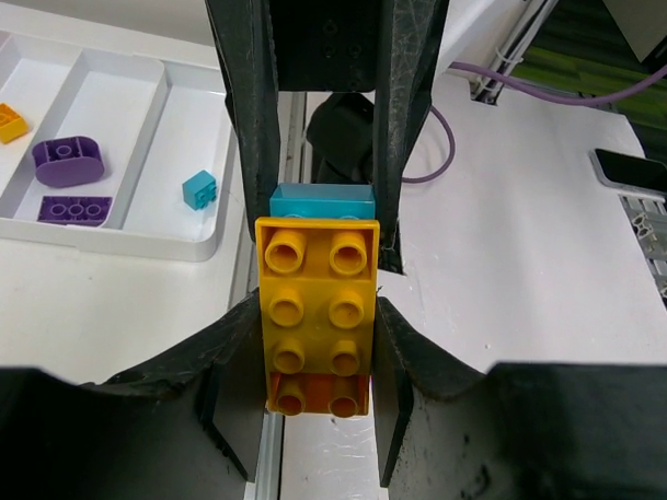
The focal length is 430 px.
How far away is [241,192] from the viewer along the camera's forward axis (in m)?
0.52

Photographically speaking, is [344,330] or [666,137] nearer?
[344,330]

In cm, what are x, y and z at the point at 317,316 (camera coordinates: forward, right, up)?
(12.3, -0.5, -1.9)

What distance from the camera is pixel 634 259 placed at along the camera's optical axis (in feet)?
1.99

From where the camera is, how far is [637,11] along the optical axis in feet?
9.07

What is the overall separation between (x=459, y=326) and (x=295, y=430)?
0.22 meters

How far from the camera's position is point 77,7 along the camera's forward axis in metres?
0.63

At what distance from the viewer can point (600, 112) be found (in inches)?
30.98

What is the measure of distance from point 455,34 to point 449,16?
0.02 metres

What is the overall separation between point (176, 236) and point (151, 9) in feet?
1.31

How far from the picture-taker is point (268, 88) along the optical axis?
126 millimetres

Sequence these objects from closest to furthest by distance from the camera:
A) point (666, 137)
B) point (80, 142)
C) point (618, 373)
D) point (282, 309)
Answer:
point (618, 373) → point (282, 309) → point (80, 142) → point (666, 137)

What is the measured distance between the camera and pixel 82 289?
0.42m

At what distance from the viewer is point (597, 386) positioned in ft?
0.11

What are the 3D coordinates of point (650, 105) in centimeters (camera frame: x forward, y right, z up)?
(245.2, 183.5, 83.8)

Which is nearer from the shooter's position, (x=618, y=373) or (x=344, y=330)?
(x=618, y=373)

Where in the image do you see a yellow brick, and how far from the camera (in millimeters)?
[317, 300], 121 millimeters

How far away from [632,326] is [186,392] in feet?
2.08
